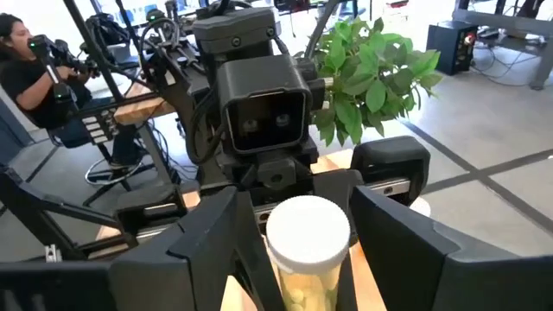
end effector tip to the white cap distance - 0.8 in.
